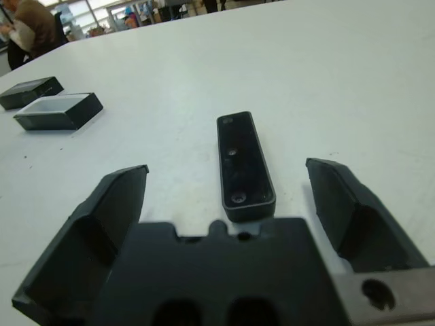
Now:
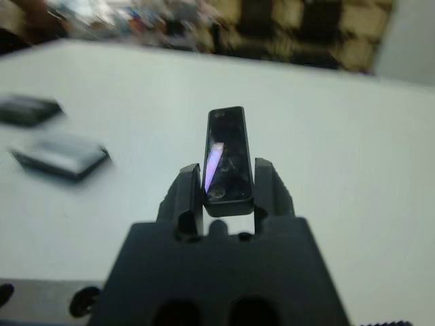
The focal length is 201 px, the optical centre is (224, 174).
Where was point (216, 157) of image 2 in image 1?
moved
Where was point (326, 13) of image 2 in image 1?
out of view
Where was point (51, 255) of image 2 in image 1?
[50, 182]
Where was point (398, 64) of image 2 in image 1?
out of view
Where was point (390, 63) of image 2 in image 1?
out of view
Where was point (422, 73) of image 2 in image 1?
out of view
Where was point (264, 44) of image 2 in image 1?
out of view
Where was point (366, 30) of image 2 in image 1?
out of view
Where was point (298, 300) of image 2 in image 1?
on the gripper
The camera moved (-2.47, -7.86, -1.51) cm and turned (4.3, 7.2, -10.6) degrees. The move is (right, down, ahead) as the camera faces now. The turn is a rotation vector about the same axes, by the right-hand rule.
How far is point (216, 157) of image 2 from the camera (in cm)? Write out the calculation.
Match in image 1: it moved, so can't triangulate
Estimated depth ≈ 12.0 cm
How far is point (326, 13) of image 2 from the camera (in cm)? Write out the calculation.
Match in image 1: out of view, so can't triangulate
Estimated depth ≈ 208.6 cm
